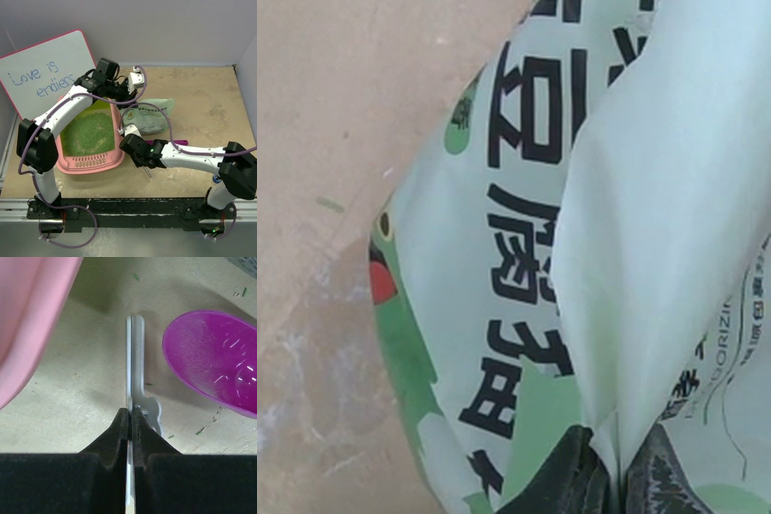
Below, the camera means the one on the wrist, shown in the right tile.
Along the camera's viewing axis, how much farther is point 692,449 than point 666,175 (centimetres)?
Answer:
By about 2.8 cm.
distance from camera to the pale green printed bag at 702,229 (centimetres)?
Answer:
The pale green printed bag at 702,229 sits about 13.3 cm away.
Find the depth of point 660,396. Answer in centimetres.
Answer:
13.3 cm or so.
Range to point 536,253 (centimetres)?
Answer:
Estimated at 18.3 cm.
